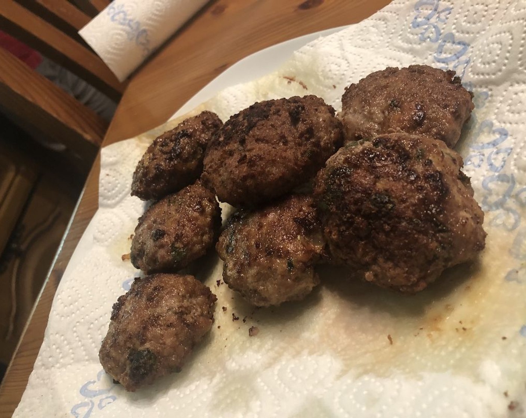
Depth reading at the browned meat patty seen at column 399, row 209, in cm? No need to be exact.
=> About 30 centimetres.
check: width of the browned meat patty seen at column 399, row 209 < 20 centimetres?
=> Yep.
